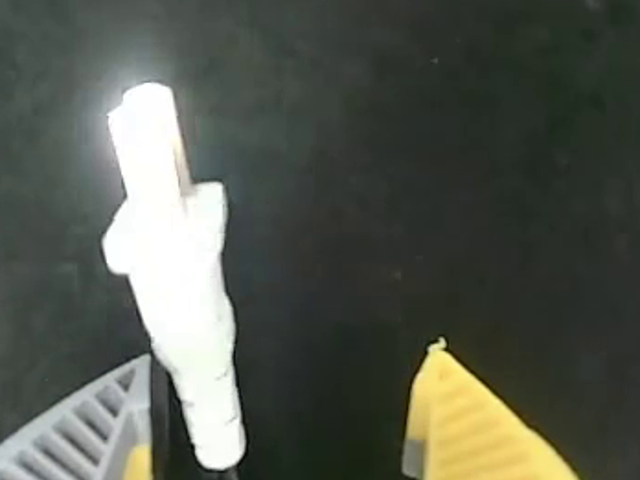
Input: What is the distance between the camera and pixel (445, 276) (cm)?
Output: Around 14.2 cm.
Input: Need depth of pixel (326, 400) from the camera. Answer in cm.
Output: Roughly 13.9 cm.
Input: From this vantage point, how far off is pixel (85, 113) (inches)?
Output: Close to 4.6 in.
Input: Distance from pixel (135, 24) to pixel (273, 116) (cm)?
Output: My estimate is 2.5 cm.
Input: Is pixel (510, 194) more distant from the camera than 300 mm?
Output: no
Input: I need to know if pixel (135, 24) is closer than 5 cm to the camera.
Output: no
